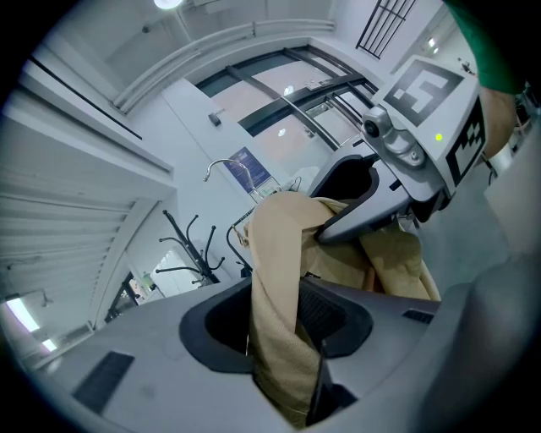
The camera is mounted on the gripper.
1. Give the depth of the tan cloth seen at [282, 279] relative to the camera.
8.4 centimetres
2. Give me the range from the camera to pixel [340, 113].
172.8 centimetres
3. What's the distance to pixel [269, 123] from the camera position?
168.4 centimetres
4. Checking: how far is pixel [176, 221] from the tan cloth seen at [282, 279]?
158.4 centimetres
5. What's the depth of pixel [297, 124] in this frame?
171.3 centimetres
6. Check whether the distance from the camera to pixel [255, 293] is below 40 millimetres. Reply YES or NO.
NO
